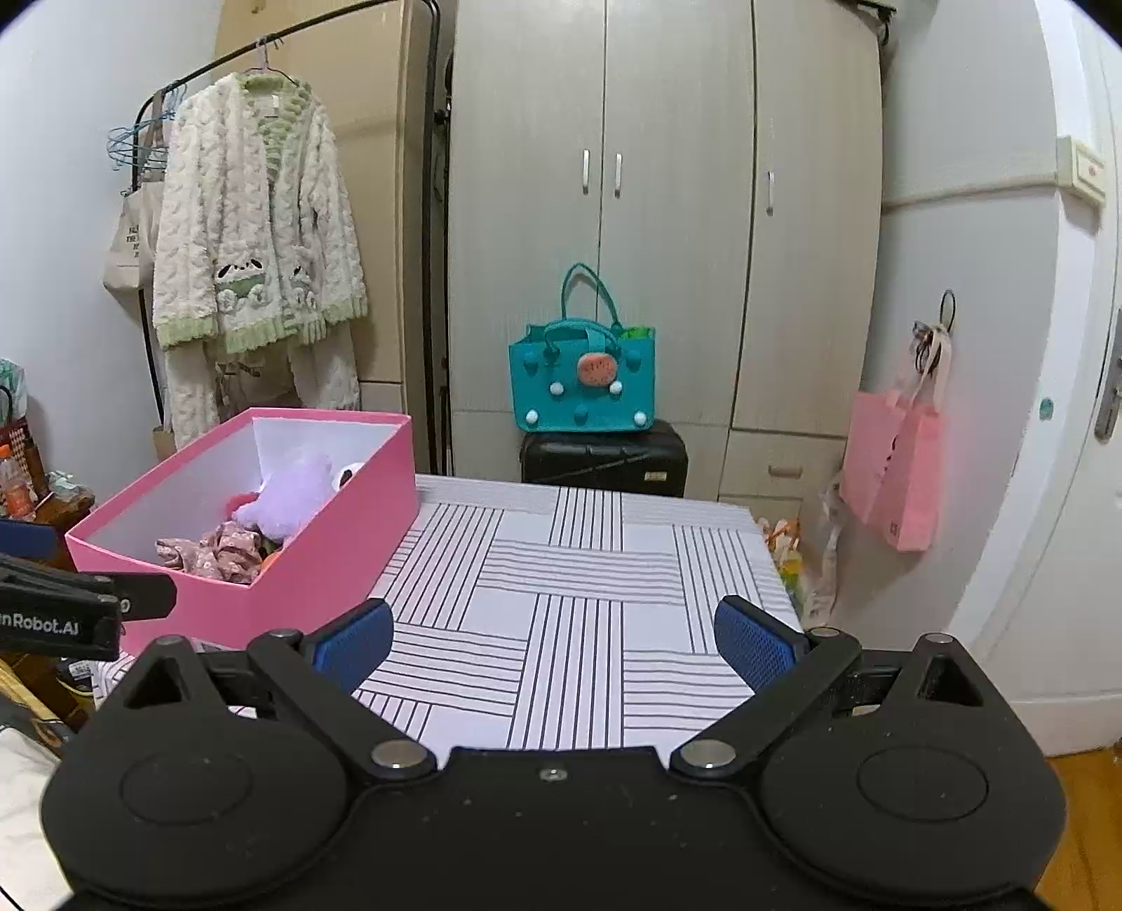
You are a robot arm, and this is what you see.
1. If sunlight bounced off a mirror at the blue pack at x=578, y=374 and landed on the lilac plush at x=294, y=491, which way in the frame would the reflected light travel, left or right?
Left.
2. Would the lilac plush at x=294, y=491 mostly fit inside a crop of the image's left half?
Yes.
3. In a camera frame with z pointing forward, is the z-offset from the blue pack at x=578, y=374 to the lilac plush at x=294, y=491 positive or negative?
Negative.
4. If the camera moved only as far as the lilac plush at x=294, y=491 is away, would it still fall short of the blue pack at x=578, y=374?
Yes.
